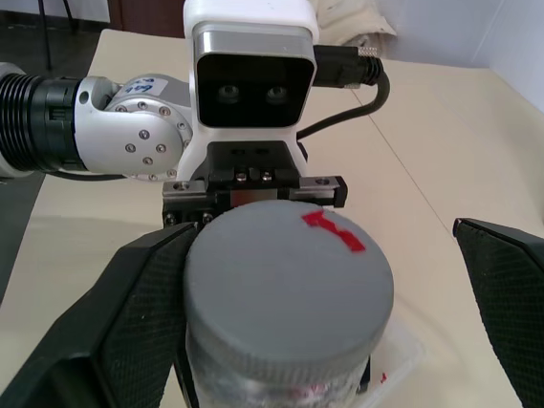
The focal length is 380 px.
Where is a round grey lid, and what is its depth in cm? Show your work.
Position in the image: (290, 304)
Edges: (184, 292), (392, 292)
Size in the image = 392 - 184 = 208 px
Actual size ≈ 4.5 cm
Distance from the camera = focal length * actual size / size in the image = 380 * 4.5 / 208 = 8.2 cm
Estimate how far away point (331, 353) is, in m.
0.070
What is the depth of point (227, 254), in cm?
8.6
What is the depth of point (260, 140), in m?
0.164
